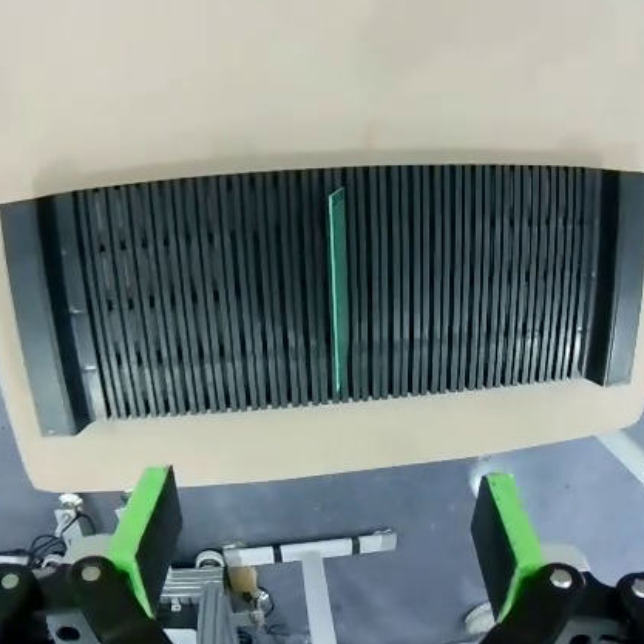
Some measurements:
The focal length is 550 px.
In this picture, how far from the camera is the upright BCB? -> Roughly 39.2 centimetres
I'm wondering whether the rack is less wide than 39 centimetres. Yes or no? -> Yes
